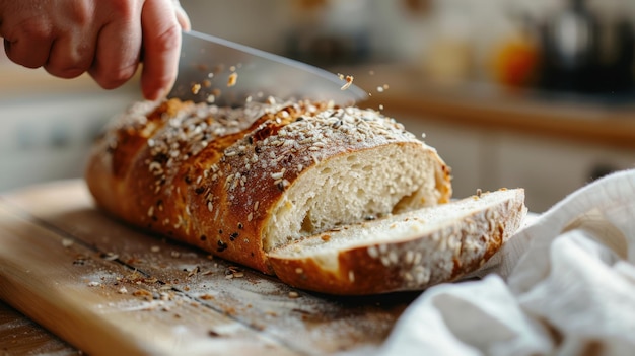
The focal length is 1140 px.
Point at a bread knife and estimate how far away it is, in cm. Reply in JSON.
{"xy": [251, 75], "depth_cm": 70.6}
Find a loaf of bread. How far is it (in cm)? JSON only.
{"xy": [296, 194], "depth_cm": 61.9}
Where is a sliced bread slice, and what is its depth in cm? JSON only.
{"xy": [404, 247], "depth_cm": 56.2}
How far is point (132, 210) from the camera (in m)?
0.721
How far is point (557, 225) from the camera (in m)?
0.575
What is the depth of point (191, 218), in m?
0.667
